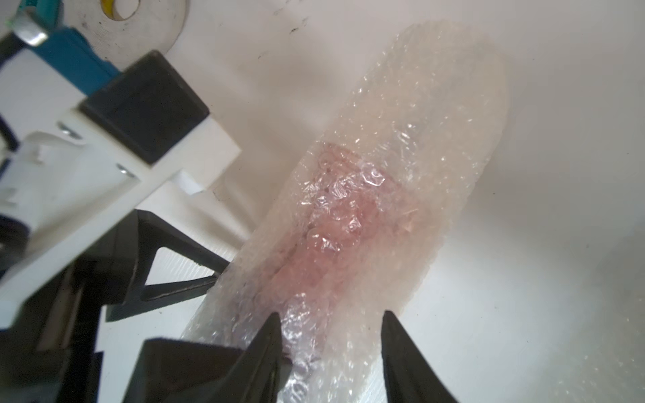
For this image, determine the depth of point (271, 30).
23.1 cm

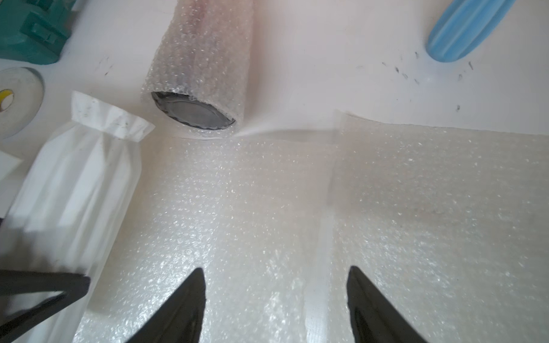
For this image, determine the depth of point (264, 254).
25.4 cm

